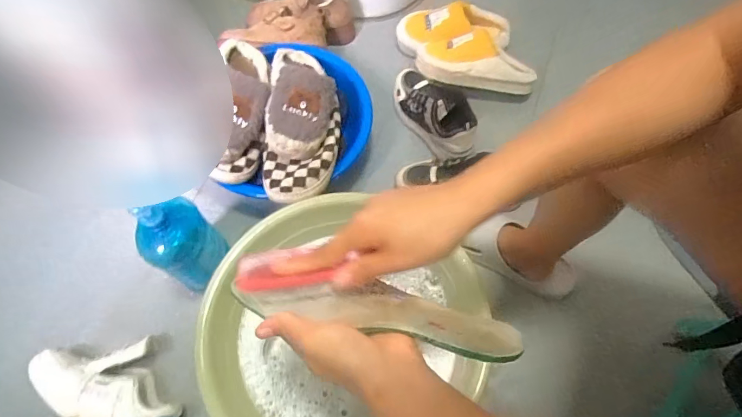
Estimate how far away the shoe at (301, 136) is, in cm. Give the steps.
Edges: (300, 50), (292, 203)
Actual size across the line of sight ≈ 26.6 cm
Size in pixels = √((300 - 292)² + (203 - 50)²) = 153 px
Focal length ≈ 430 px
Depth = focal length × actual size / size in pixels = 430 × 26.6 / 153 = 74.8 cm
